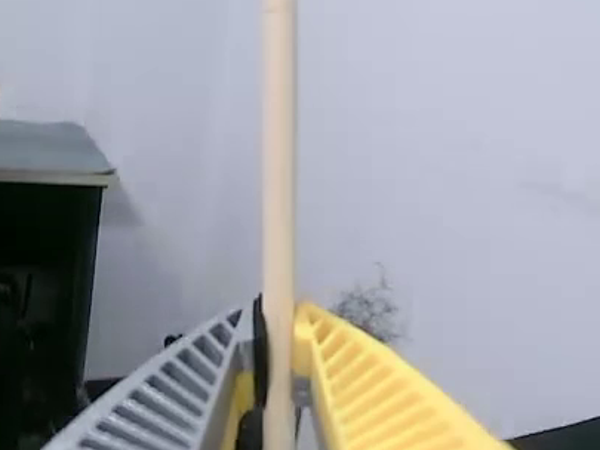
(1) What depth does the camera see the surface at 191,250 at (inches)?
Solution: 58.0 inches
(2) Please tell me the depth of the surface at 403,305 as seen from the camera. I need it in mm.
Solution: 919 millimeters
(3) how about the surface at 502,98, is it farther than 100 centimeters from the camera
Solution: no
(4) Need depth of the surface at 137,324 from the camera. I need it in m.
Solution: 1.504 meters
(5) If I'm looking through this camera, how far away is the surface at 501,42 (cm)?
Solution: 76.4 centimeters
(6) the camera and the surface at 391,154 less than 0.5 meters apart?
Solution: no
